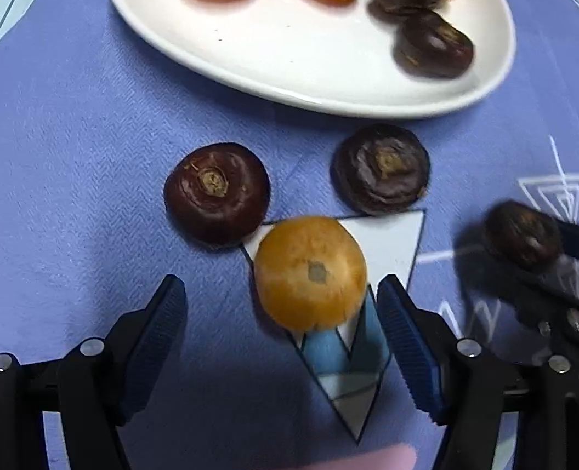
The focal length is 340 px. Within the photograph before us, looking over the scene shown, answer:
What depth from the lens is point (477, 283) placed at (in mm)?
151

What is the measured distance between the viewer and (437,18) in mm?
140

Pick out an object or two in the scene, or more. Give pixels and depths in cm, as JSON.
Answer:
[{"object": "white plate", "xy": [154, 6], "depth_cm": 12.9}, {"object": "yellow-orange fruit", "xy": [310, 271], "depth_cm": 11.2}]

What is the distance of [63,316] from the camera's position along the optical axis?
0.398 ft

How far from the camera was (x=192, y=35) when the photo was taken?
136 mm

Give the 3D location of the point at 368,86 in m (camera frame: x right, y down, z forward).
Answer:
(0.039, -0.072, 0.150)

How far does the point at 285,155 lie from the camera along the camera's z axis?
0.480 ft

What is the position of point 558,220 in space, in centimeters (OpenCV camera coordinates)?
(13.3, -0.2, 12.7)

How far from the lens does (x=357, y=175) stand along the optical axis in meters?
0.132

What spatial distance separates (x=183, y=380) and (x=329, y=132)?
5.04 inches

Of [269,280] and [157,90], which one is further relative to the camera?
[157,90]

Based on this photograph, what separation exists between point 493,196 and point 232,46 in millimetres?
158

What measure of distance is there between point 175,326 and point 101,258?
0.168 ft

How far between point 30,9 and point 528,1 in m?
0.421

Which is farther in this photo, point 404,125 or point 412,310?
point 404,125

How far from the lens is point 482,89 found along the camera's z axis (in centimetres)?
12.9

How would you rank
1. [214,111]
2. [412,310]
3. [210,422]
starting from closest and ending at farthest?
[412,310]
[210,422]
[214,111]

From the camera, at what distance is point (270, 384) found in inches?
5.15
